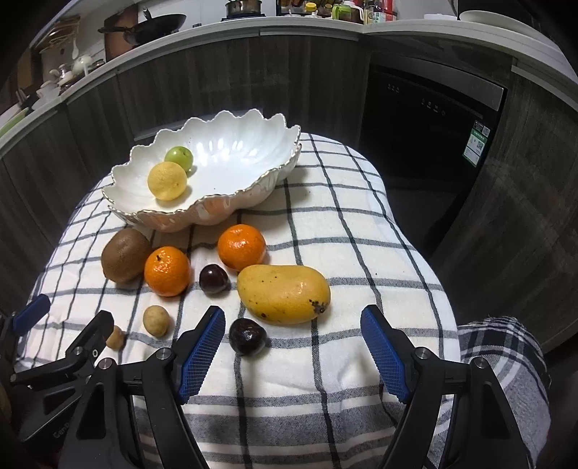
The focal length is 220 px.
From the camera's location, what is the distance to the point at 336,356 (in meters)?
0.16

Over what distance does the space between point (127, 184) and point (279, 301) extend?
29.4cm

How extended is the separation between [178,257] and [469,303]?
1.661 feet

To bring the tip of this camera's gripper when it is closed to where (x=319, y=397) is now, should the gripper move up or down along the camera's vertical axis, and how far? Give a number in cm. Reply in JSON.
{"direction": "down", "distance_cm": 7.2}

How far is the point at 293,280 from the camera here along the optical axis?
0.16 meters

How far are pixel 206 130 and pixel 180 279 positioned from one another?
1.009ft

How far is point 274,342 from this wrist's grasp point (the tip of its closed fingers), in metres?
0.06

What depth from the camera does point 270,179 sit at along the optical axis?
0.21m

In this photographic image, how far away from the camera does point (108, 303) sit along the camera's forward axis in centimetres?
17.9

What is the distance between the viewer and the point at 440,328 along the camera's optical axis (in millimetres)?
166

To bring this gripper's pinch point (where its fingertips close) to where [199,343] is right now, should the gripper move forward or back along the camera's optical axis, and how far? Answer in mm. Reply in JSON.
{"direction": "back", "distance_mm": 48}

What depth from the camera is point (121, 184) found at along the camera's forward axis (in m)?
0.25

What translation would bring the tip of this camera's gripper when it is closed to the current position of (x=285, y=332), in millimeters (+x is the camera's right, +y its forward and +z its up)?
(-7, 43, -32)

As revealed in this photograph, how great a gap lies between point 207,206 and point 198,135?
0.860 ft

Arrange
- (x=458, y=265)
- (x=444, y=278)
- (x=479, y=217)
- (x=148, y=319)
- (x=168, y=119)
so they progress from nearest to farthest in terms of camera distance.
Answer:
1. (x=148, y=319)
2. (x=479, y=217)
3. (x=458, y=265)
4. (x=444, y=278)
5. (x=168, y=119)

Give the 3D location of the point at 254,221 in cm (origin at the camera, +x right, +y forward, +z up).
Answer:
(-4.4, 25.8, 3.2)

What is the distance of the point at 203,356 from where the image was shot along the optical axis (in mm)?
83

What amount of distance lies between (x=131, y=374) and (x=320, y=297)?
5.08 inches

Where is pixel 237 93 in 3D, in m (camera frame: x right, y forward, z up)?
(-0.208, 0.670, 0.585)

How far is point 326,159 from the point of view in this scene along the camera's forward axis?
0.35 metres

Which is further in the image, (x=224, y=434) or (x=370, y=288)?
(x=370, y=288)

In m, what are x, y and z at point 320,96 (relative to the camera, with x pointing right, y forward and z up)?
(0.108, 0.712, 0.590)

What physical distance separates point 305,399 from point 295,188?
253mm

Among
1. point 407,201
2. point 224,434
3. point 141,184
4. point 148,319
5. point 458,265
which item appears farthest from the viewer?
point 407,201

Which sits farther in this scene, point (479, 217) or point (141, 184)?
point (479, 217)

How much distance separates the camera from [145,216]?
17.5 centimetres

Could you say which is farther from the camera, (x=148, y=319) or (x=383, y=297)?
(x=383, y=297)
